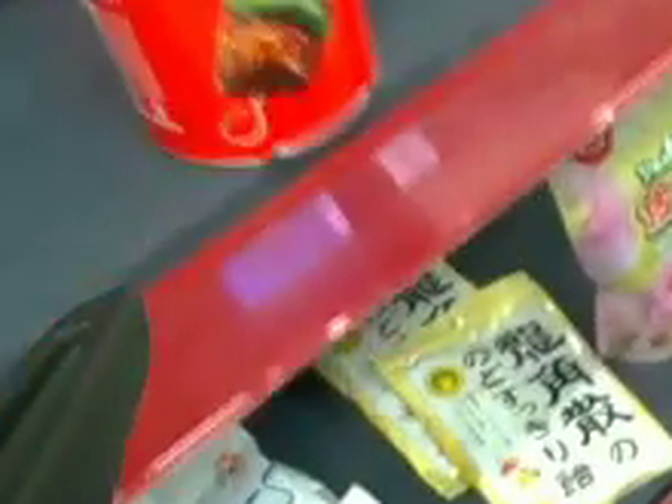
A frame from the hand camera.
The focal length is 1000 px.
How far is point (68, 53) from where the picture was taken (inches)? It's 12.4 in away.
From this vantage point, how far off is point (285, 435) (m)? The depth is 0.693 m.
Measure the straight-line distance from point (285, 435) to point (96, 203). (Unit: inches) That's roughly 17.9 in.
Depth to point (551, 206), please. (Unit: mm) Looks like 780 mm.
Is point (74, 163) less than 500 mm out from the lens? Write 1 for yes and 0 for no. 1
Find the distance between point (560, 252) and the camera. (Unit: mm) 747 mm or so.
